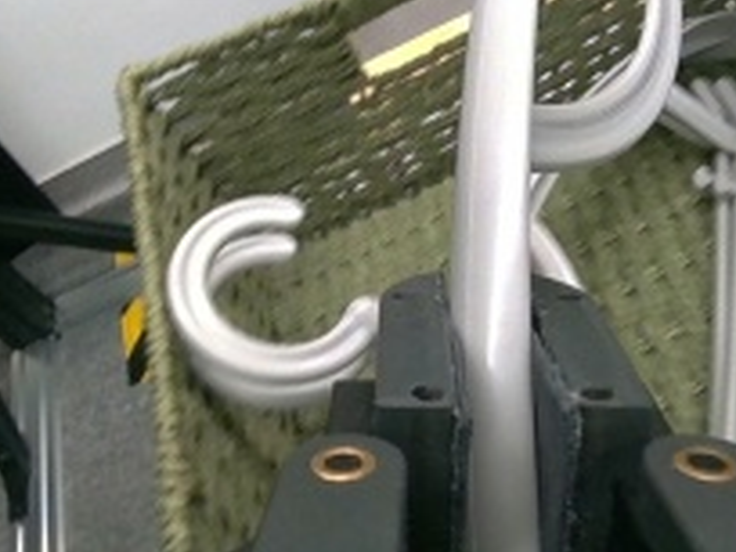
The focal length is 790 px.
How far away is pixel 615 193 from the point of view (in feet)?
1.108

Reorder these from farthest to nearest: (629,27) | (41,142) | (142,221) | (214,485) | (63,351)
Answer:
(41,142)
(63,351)
(629,27)
(142,221)
(214,485)

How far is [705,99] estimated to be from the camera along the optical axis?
1.092 ft

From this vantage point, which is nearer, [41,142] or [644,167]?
[644,167]

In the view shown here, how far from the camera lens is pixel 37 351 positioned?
51.09 inches

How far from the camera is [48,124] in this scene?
4.640 feet

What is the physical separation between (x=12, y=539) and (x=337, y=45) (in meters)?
0.996

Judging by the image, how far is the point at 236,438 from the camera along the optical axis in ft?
0.782

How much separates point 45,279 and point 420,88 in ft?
3.934

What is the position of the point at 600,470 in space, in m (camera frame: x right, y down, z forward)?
(0.024, 0.020, 0.078)

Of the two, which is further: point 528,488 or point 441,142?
point 441,142

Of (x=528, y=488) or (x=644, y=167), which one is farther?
(x=644, y=167)

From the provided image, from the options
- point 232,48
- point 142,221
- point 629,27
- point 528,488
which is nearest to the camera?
point 528,488

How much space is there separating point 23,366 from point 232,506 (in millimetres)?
1199

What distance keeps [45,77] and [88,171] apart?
194 mm

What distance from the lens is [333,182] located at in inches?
14.48

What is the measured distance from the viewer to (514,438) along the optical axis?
8.7cm

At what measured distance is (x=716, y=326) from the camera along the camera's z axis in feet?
0.921

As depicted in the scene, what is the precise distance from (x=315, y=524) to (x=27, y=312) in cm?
132.5

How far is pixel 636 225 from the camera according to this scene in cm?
32.3

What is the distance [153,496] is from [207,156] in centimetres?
82.3

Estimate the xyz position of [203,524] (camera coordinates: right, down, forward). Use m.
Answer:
(-0.039, 0.060, 0.188)

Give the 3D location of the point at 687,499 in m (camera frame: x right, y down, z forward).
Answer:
(0.028, 0.019, 0.066)
